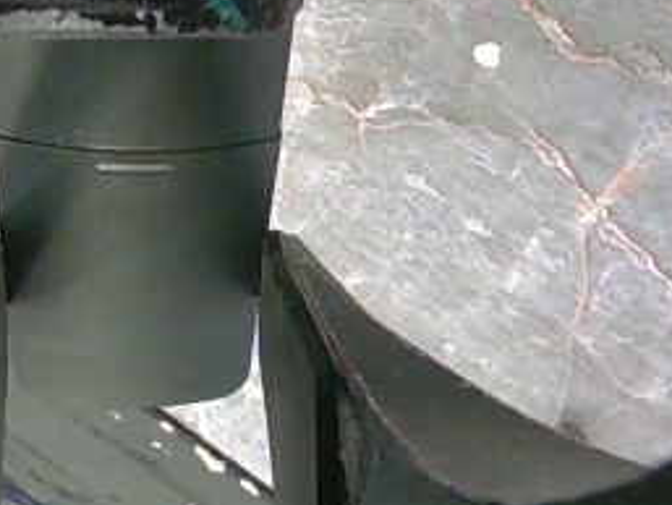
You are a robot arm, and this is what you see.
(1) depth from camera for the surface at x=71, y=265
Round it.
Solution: roughly 5 in
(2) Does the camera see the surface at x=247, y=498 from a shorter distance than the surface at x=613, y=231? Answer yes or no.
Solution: no
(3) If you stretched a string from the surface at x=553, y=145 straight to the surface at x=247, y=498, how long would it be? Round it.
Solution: roughly 6 in
